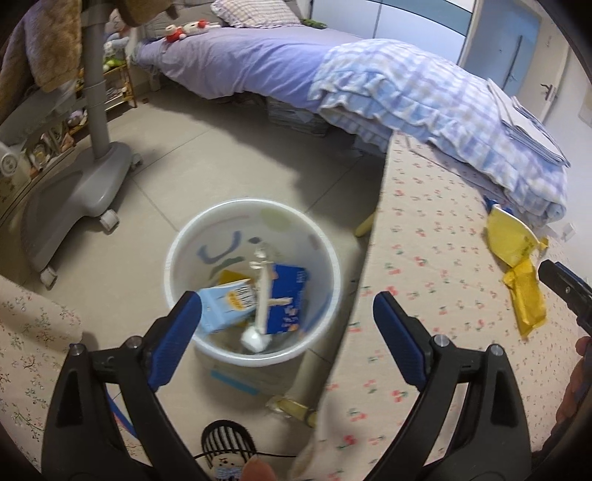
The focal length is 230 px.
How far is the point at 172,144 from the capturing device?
81.9 cm

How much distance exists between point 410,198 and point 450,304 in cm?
16.2

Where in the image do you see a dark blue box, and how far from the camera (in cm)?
(285, 293), 28.5 cm

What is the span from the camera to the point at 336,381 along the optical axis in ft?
0.538

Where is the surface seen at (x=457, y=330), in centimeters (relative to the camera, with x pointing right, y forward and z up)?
(19.8, 19.2, -11.3)

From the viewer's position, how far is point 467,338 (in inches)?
7.28

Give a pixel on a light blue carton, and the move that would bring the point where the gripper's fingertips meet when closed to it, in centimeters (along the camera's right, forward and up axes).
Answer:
[227,305], offset (-7.0, 12.4, -5.1)

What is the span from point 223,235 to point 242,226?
0.029m

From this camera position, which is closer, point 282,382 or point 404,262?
point 404,262

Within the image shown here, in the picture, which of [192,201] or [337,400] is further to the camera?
[192,201]

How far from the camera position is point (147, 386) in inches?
1.88

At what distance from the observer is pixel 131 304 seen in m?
0.456

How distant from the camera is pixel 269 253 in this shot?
1.104 feet

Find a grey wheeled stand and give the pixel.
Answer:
(81, 178)

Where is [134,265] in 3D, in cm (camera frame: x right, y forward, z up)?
(-41.6, 51.5, -8.9)

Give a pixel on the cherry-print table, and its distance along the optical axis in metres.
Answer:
(425,266), 0.237 metres

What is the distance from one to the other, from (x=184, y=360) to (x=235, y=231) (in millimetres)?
340

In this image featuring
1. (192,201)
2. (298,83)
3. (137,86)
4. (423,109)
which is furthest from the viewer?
(137,86)

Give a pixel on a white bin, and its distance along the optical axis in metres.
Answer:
(207, 237), 0.276 metres

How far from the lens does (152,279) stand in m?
0.503

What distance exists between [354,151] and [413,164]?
0.568 m

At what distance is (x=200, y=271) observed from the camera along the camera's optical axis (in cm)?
30.6
